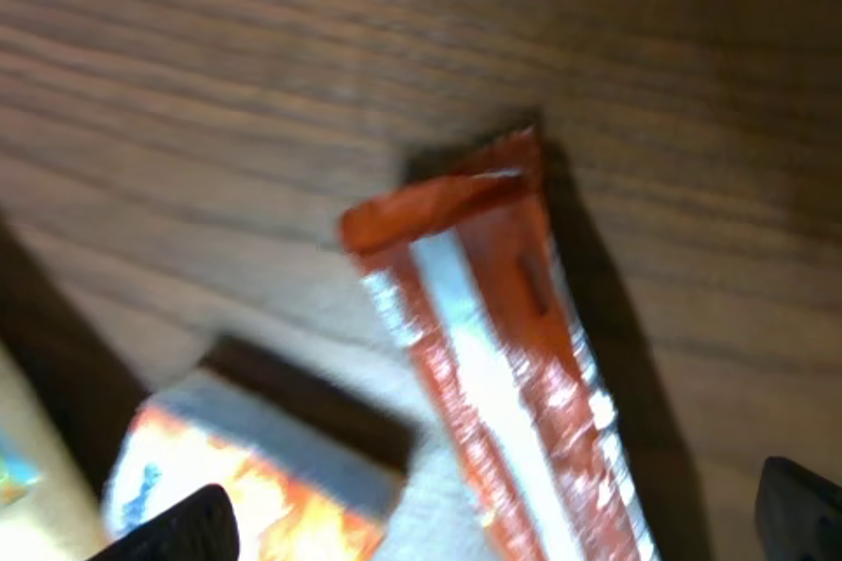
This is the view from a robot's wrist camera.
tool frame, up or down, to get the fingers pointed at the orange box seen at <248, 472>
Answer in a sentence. In the gripper frame, the vertical direction toward the orange box seen at <248, 472> is down.
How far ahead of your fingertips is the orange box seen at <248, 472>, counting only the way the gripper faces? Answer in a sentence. Moving straight along its axis, the tool tip reaches the level of the orange box seen at <248, 472> after 47 millimeters.
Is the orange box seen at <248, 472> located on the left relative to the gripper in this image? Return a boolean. True
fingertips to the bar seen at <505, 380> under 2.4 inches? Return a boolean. True
